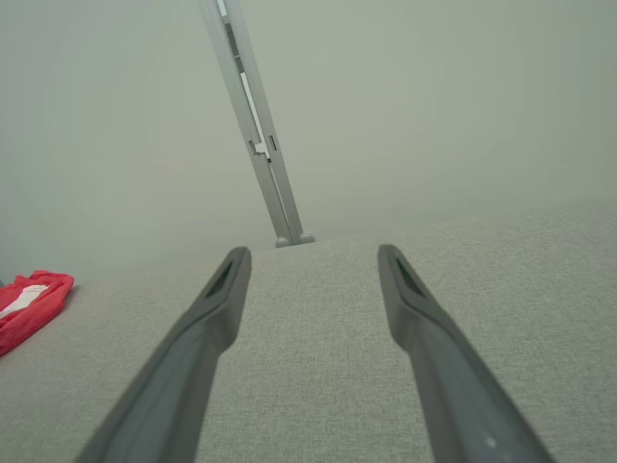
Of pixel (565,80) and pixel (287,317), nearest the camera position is pixel (287,317).
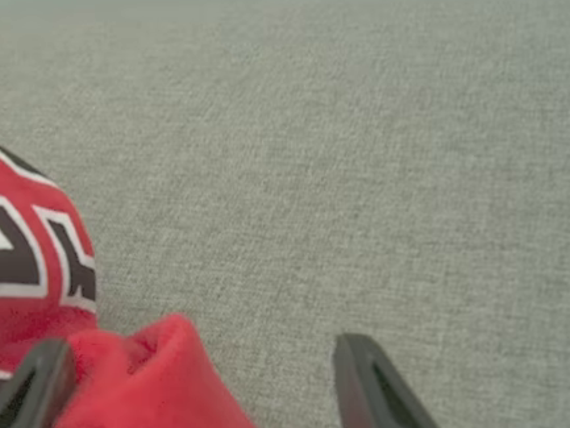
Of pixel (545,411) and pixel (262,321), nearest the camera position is pixel (545,411).
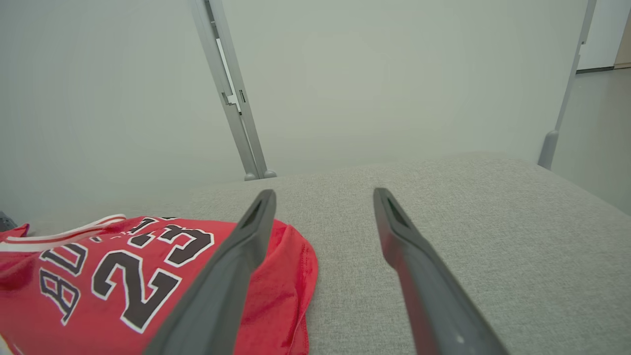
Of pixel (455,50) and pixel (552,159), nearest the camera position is pixel (455,50).
